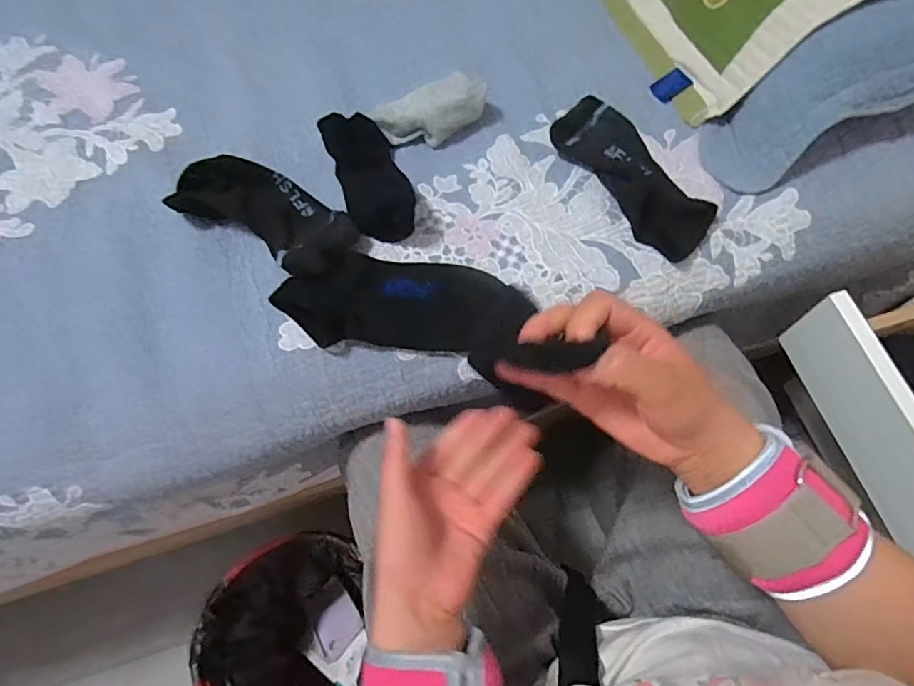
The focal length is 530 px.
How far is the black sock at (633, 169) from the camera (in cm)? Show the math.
Edge pixels: (564, 114), (698, 247)
Real size ≈ 17.9 cm
Size in the image = √((698 − 564)² + (247 − 114)²) = 189 px
Depth = focal length × real size / size in the image = 530 × 17.9 / 189 = 50.2 cm
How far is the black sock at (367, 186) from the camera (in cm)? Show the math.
Edge pixels: (351, 115), (396, 243)
Real size ≈ 13.0 cm
Size in the image = √((396 − 351)² + (243 − 115)²) = 136 px
Depth = focal length × real size / size in the image = 530 × 13.0 / 136 = 50.7 cm
